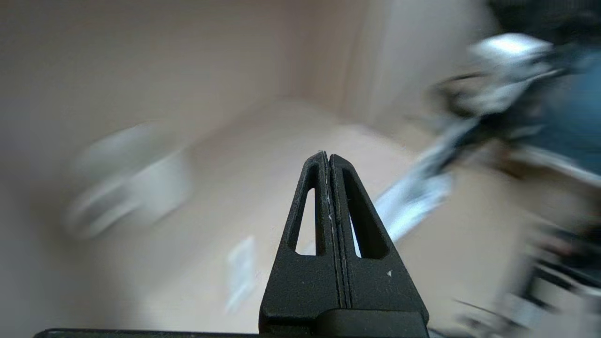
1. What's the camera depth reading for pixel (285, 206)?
45.6 cm
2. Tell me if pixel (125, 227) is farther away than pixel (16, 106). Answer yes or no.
yes
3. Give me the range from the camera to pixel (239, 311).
34.1 cm
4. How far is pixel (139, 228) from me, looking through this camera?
41.3 cm
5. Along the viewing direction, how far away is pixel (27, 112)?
34.2 cm
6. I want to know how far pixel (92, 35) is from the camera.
35.4 cm
